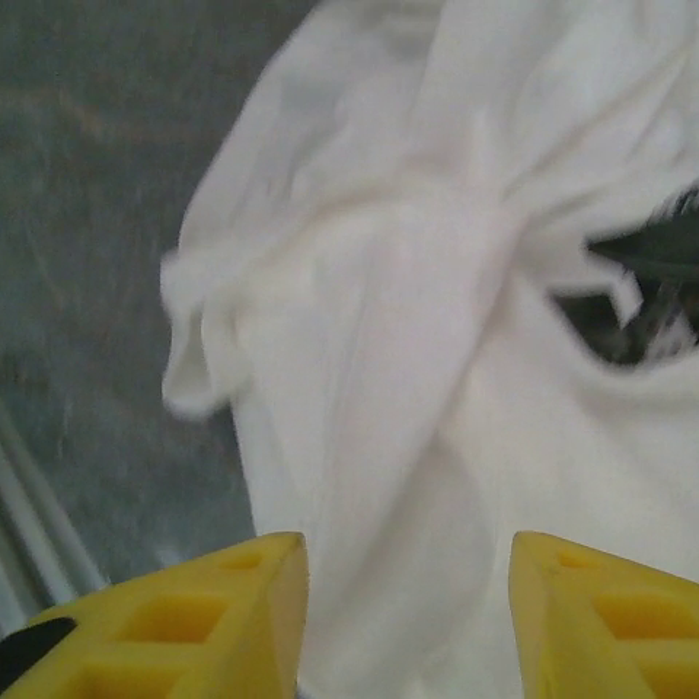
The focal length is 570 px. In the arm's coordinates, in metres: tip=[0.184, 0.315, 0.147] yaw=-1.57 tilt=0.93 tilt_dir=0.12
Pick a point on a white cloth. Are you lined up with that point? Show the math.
White cloth: pixel (417, 171)
Going straight down, the gripper lands at: (462, 597)
Error right in the picture ≈ -0.005 m
Error up in the picture ≈ 0.129 m
Picture right, in the arm's axes = (cos(yaw), sin(yaw)) = (cos(-1.57), sin(-1.57)) = (0.001, -1.000)
Picture up, in the arm's axes = (-sin(yaw), cos(yaw)) = (1.000, 0.001)
Move = error right × picture right + error up × picture up = -0.005 × (0.001, -1.000) + 0.129 × (1.000, 0.001) = (0.129, 0.005) m
Target = tip + move = (0.184, 0.315) + (0.129, 0.005) = (0.313, 0.320) m
Distance to move = √(0.129² + 0.005²) = 0.129 m
Lined up (within 0.02 m)? 0.129 ≥ 0.02, so no
